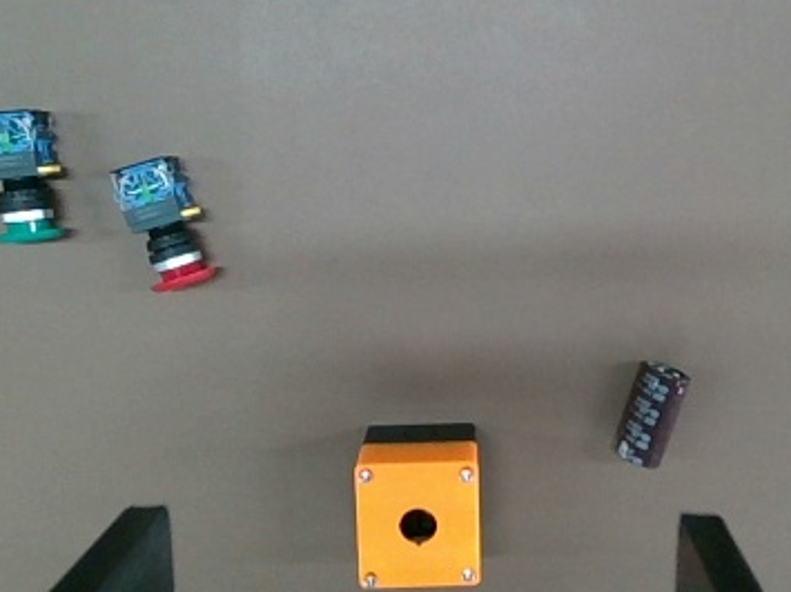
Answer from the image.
viewer distance to the orange box = 50.2 cm
width of the orange box in scene = 7.2 cm
